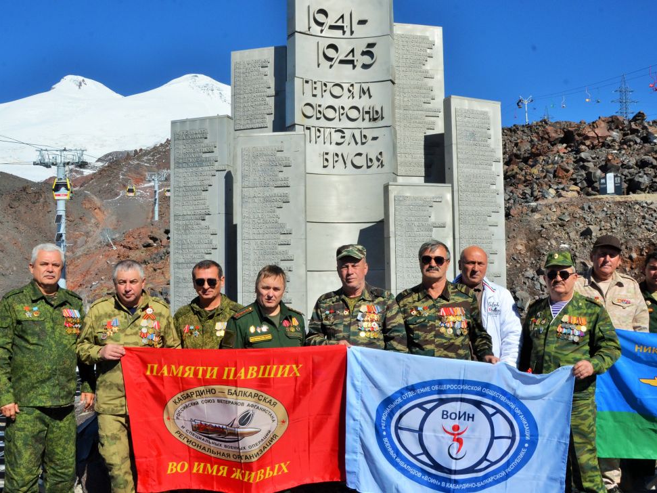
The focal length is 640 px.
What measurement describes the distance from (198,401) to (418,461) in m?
1.84

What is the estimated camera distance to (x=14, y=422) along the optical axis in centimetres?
491

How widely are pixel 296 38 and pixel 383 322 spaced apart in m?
6.77

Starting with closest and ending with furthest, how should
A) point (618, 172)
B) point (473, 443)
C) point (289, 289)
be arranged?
point (473, 443)
point (289, 289)
point (618, 172)

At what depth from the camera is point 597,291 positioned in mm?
5934

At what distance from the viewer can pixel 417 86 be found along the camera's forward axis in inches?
445

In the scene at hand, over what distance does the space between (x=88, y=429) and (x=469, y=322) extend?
12.1ft

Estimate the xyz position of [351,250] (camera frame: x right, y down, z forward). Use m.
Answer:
(0.19, 0.04, 5.22)

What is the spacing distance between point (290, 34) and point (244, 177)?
2.63 m

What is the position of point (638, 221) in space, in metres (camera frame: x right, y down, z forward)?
(13.42, -1.10, 27.60)

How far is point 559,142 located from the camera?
1733 inches

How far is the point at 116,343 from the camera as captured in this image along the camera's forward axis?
522 centimetres

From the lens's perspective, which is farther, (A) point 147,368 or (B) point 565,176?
(B) point 565,176

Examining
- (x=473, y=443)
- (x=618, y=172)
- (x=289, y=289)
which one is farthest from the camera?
(x=618, y=172)

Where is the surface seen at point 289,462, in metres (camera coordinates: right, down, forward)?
(-0.32, 1.74, 5.13)

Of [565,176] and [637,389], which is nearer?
[637,389]

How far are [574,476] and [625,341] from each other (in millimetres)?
1400

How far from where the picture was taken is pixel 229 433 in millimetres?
5151

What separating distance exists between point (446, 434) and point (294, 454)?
1.23m

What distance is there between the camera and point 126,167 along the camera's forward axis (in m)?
78.3

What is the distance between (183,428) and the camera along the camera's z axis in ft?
17.2

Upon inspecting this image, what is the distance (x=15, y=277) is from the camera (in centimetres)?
4649

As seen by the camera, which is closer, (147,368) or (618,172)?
(147,368)
